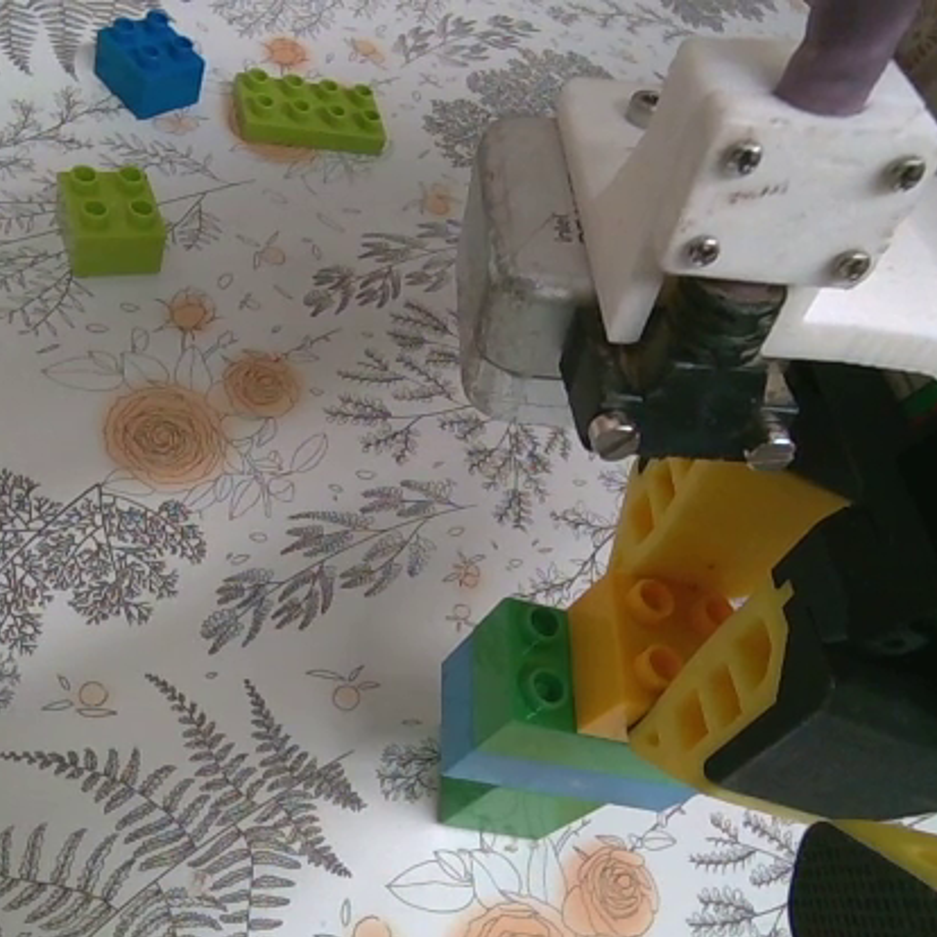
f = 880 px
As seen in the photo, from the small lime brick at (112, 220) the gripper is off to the right.
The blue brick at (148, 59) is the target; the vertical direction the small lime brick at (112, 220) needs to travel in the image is up.
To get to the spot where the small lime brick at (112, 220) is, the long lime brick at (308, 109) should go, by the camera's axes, 6 cm left, 7 cm down and 7 cm back.
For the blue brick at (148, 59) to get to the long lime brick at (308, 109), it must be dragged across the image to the right.
